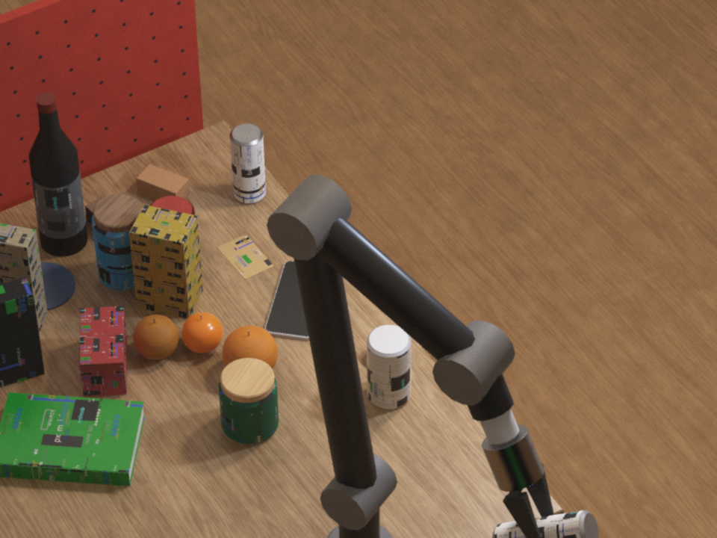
Q1. Find the real distance, not the image one, between the surface at (x=375, y=187) and the box at (x=103, y=351). Give it in feet. Number only.
A1. 5.8

Q2. Give me the range from the camera to the box at (x=103, y=351). Give it in feet. Number only.
A2. 12.9

Q3. Compute the depth of the jar at (x=249, y=400) in camera coordinates. Give it in feet. Number only.
A3. 12.5

